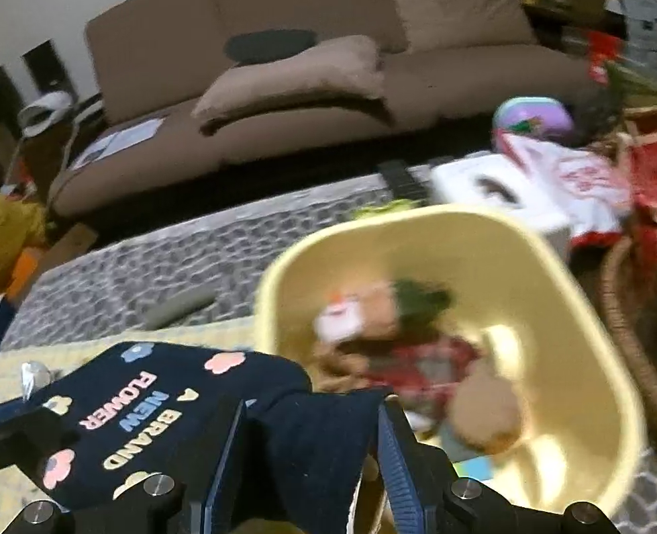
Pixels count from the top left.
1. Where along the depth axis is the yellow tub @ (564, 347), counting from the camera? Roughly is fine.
240 mm
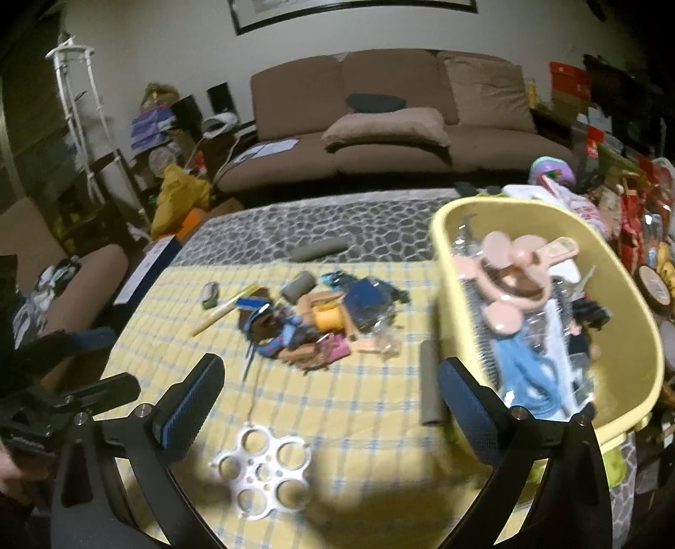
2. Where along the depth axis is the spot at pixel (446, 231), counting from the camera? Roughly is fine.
229 mm
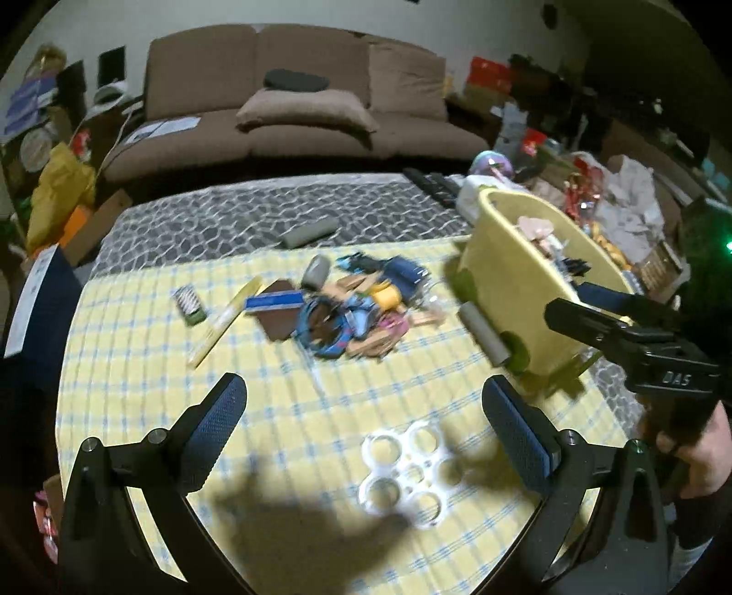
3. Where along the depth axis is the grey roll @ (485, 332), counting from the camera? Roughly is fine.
343 mm
